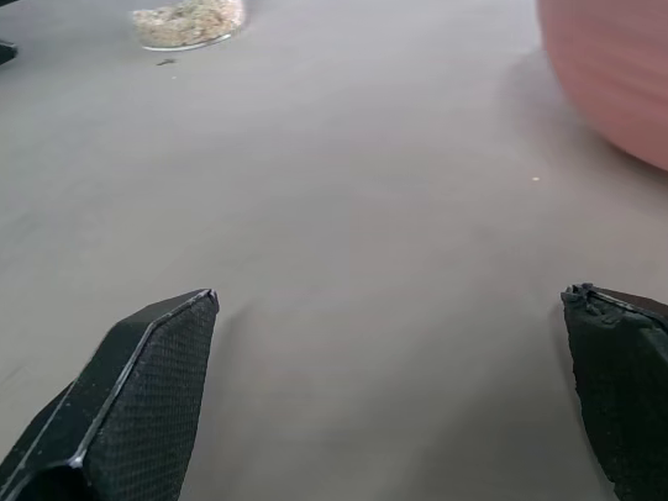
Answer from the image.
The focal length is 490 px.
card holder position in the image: not visible
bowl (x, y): 646,69
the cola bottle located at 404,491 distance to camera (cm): no cola bottle in view
